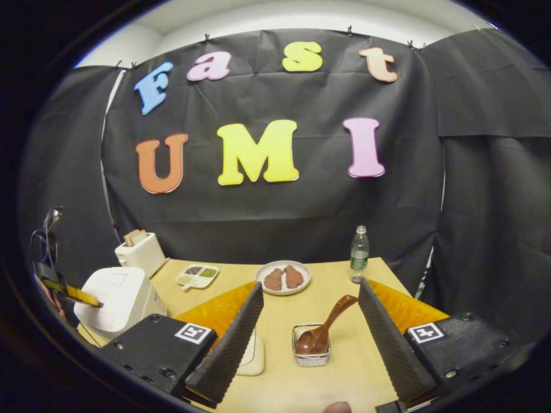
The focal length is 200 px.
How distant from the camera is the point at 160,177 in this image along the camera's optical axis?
0.838 meters

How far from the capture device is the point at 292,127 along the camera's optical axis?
81.3 centimetres

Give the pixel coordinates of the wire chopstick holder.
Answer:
(311, 353)

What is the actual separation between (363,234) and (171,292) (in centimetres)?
72.7

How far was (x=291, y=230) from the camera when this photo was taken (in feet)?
2.824

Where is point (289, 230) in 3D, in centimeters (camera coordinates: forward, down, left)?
(86.1, 12.3, -6.2)

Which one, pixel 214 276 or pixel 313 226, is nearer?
pixel 214 276

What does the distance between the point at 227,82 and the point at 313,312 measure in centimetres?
114.3

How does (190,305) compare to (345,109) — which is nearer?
(190,305)

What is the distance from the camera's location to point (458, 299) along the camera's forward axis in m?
0.527

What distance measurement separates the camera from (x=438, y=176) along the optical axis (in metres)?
0.738

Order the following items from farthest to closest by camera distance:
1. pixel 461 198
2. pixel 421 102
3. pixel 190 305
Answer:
pixel 421 102, pixel 461 198, pixel 190 305

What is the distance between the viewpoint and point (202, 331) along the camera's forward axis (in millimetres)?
68

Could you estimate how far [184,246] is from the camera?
35.45 inches

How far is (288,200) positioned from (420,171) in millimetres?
670

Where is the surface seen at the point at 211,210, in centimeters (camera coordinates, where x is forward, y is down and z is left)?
(87.4, 1.8, 29.7)

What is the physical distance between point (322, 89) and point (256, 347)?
1.132 m

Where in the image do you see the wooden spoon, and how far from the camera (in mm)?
[323,329], 313 mm

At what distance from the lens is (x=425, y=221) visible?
0.788m
